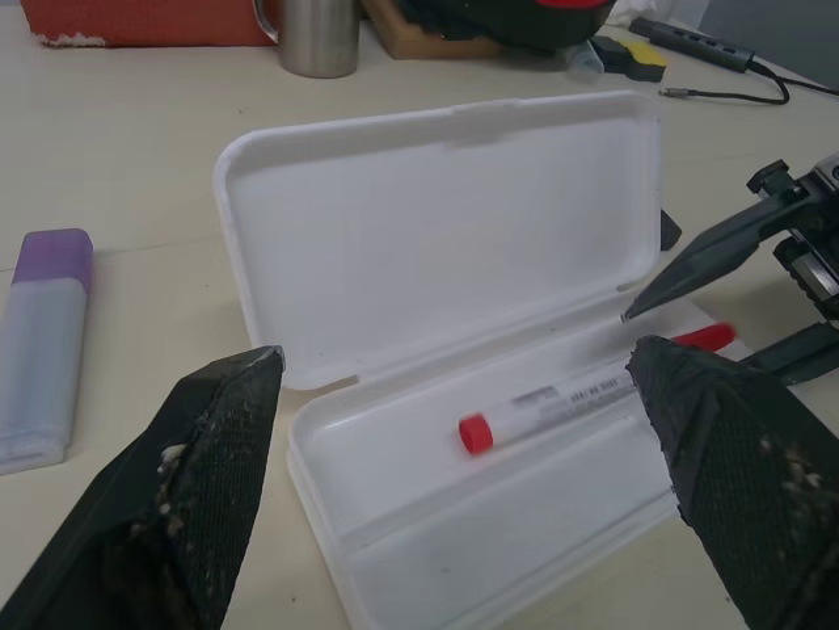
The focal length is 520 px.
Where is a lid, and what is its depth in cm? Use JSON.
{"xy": [400, 239], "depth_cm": 20.1}
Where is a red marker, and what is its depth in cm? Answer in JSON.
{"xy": [557, 403], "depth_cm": 22.2}
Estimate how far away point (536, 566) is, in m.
0.17
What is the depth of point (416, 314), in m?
0.22
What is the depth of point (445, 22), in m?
0.50
